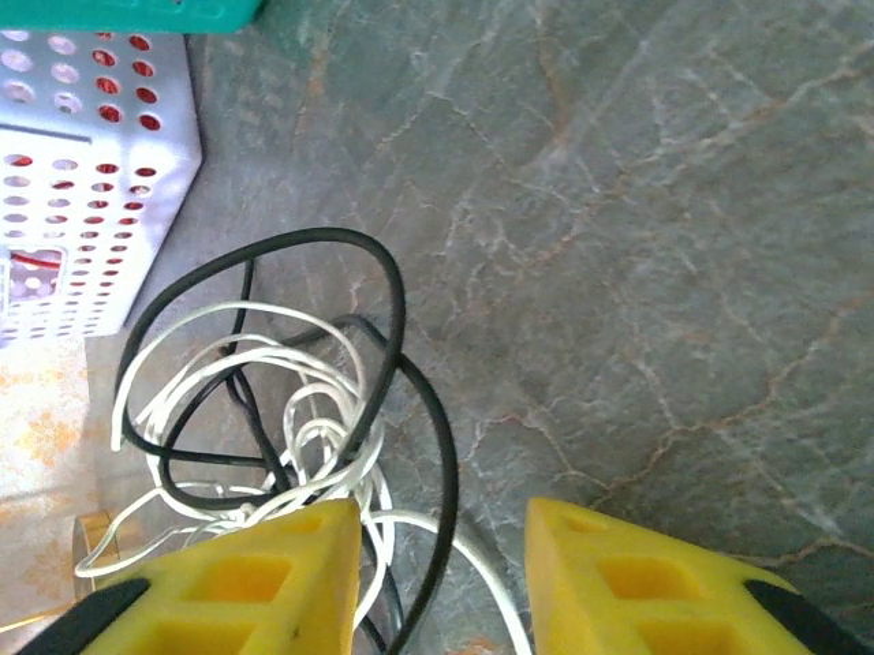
Counting only the direction the gripper points, the white basket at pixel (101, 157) is ahead of the jaw tips by 16.0 centimeters.
You point straight at the white basket after moving 14.3 centimeters to the left and 3.8 centimeters up.
